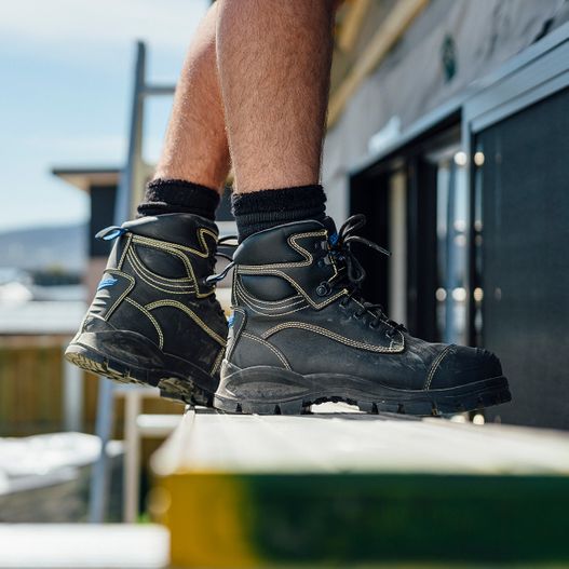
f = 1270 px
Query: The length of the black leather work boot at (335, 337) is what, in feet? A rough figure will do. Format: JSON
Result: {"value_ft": 1}
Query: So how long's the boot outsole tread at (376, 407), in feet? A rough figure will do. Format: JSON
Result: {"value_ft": 1}
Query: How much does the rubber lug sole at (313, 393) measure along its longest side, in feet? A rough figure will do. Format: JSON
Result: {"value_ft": 1}
